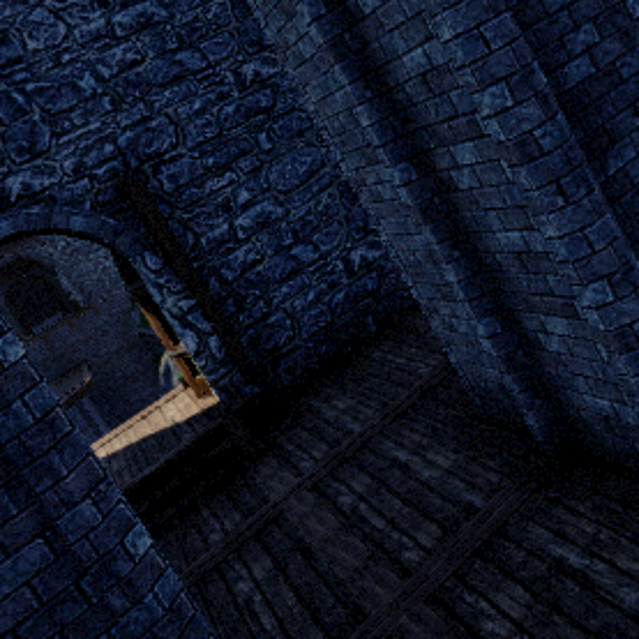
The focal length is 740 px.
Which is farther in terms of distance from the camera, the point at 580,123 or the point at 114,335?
the point at 114,335

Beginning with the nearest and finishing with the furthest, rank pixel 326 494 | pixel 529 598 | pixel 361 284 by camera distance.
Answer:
pixel 529 598, pixel 326 494, pixel 361 284

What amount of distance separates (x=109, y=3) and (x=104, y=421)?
33.5 m

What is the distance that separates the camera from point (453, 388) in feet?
29.8

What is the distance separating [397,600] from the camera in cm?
636

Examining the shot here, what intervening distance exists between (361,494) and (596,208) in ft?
15.0

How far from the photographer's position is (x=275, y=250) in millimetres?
11967

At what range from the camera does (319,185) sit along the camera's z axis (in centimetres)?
1207

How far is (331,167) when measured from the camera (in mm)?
12089

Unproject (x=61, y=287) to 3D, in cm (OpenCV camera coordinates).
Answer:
(-1296, -221, 4292)

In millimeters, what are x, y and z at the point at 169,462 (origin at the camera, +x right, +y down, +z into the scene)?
(-1792, 1703, 10874)

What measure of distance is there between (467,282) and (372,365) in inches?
205

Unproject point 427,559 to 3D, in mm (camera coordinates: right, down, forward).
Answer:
(960, 1908, 6614)

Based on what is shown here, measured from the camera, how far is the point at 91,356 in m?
42.9

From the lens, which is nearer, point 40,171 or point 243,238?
point 40,171

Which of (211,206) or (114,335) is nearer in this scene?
(211,206)

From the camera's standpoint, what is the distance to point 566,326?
17.7 ft

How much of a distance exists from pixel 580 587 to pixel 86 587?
3152 millimetres

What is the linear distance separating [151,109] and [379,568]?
7.37 meters

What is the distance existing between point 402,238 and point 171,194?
17.3 ft

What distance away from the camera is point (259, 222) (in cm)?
1185

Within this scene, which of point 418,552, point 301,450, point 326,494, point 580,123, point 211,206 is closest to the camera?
point 580,123

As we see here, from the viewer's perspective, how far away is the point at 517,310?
594 cm
